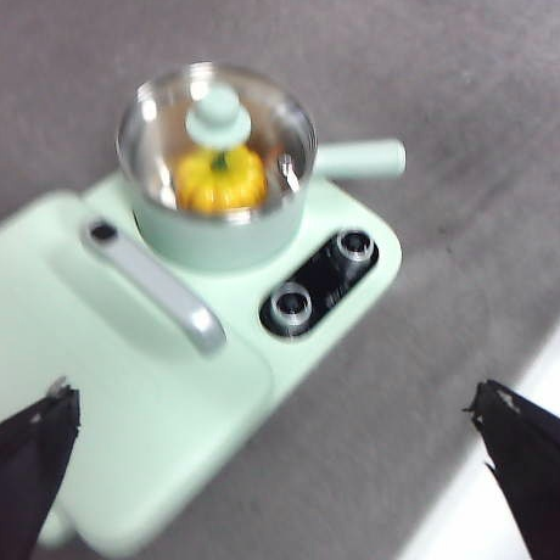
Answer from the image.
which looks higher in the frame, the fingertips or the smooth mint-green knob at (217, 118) the smooth mint-green knob at (217, 118)
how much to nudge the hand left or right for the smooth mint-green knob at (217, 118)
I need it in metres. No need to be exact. 0.05 to the left
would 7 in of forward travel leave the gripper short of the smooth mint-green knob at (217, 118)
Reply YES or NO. YES
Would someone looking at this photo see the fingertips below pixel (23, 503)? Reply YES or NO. NO
